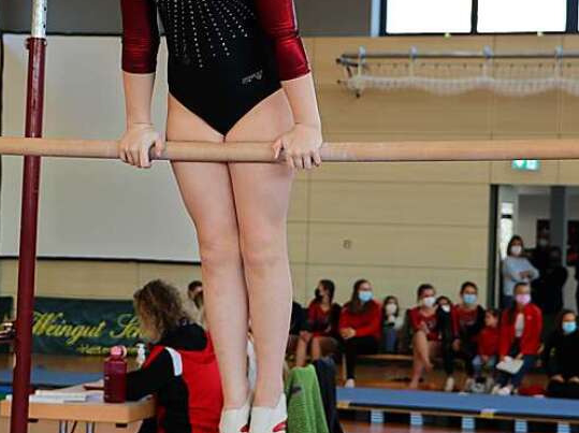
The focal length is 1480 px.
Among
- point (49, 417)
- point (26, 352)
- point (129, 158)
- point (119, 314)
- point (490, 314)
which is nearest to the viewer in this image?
point (129, 158)

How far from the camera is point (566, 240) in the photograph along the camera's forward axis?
87.1 feet

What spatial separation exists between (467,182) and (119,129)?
540 centimetres

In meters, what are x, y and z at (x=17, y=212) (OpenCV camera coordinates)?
(-4.37, -0.07, 23.69)

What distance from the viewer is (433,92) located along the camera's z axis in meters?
22.2

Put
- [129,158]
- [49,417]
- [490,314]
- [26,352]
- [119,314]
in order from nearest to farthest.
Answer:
[129,158], [26,352], [49,417], [490,314], [119,314]

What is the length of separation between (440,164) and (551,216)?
183 centimetres

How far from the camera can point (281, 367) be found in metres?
4.26

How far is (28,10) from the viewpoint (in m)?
23.7

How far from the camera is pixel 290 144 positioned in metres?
3.90

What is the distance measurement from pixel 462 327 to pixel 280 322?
1547cm

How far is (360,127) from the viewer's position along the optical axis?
22577 millimetres

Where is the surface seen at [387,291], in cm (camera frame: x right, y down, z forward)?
(146, 113, 2244)

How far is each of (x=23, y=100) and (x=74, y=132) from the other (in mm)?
1204

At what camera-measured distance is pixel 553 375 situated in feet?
59.6

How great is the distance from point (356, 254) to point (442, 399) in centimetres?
654

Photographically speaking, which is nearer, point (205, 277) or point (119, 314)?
point (205, 277)

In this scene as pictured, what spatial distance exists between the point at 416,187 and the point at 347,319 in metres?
3.55

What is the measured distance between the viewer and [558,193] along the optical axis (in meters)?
22.7

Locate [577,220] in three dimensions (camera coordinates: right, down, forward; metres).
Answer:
(5.45, 0.08, 28.54)

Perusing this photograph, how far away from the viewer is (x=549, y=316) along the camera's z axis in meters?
21.4

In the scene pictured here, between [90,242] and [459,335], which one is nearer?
[459,335]

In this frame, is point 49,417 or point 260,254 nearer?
point 260,254
